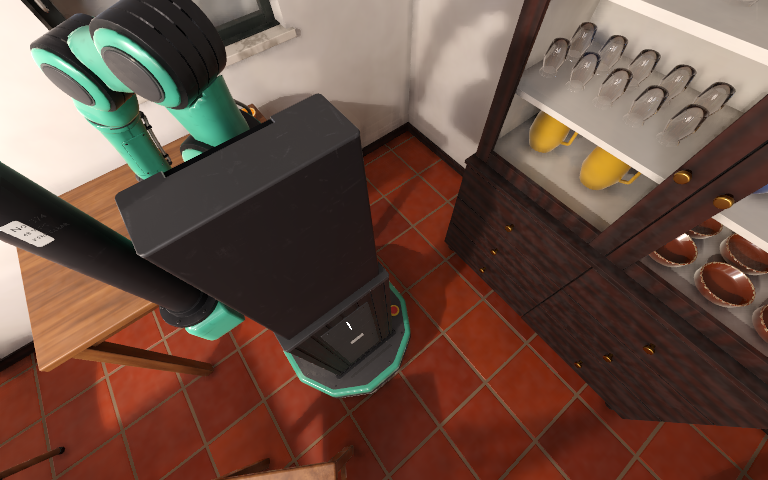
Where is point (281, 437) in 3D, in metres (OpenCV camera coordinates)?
(-0.451, 0.868, 1.329)

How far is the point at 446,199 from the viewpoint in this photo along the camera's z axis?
189.8cm

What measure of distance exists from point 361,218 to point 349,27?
1328 millimetres

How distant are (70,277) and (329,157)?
3.496ft

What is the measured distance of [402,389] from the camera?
1398mm

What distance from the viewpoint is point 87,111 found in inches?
17.98

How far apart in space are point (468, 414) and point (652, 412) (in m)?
0.661

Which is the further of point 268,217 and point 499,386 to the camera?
point 499,386

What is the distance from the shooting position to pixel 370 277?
67.8 cm

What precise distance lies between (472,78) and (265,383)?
1.772m

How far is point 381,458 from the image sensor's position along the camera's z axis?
1.278 m

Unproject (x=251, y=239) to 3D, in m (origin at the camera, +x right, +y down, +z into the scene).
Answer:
(-0.151, -0.001, 0.345)

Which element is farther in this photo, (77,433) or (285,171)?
(77,433)

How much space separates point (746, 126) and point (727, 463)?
1.515m

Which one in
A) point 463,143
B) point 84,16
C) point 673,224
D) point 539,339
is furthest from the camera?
point 463,143

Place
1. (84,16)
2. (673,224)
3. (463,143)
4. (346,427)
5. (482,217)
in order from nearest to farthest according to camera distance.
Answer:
(84,16)
(673,224)
(482,217)
(346,427)
(463,143)

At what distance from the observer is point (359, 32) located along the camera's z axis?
1.440 meters

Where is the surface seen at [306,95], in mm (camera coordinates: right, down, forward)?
(-384, -716, 1499)

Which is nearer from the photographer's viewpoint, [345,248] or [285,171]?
[285,171]

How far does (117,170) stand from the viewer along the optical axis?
43.33 inches

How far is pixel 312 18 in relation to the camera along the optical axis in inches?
49.81

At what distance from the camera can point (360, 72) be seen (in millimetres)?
1602

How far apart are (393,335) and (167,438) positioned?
1.112 metres
